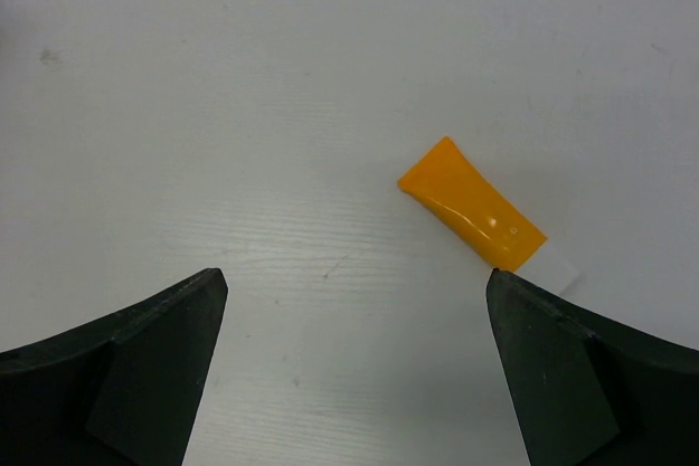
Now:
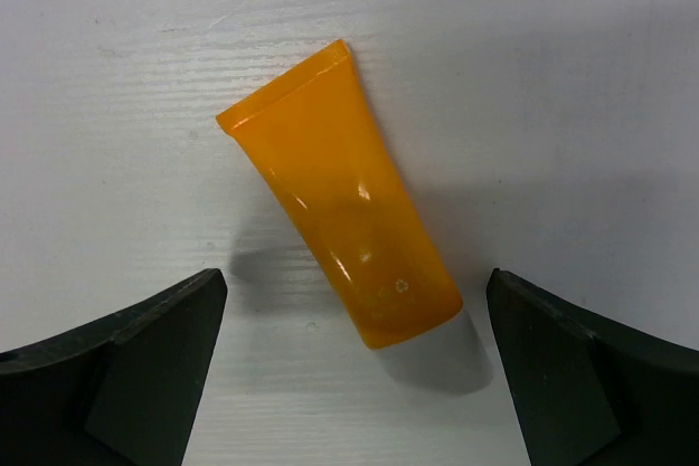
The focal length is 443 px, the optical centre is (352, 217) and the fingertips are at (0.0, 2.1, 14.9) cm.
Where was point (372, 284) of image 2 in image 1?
[500, 234]
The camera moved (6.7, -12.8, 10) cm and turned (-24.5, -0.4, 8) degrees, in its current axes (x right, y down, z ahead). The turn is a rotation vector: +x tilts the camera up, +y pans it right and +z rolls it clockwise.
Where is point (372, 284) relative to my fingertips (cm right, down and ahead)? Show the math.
Match in image 1: (500, 234)
Lens distortion: small
With the camera's turn undone = (500, 234) rotated by (24.5, 0.4, -8) degrees = (504, 12)
Disparity in y = 12 - 284 = -272 px
Pixels from centre = 12 - 217 = -205 px
Depth = (focal length × move down - pixels from centre × move ahead) / disparity = (443 × (-12.8) - (-205) × 10) / (-272) = (-5670.4 - (-2050)) / (-272) = -3620.4 / (-272) = 13.3 cm
Right of the camera = (x - centre x) × depth / focal length = (372 - 352) × 13.3 / 443 = 0.6 cm
Down from the camera = (y - centre y) × depth / focal length = (284 - 217) × 13.3 / 443 = 2.0 cm
Offset = (right, down, depth) - fingertips = (0.6, 2.0, 13.3) - (0.0, 2.1, 14.9) = (0.6, -0.1, -1.6) cm
If I closed now, would that point be between the fingertips? maybe
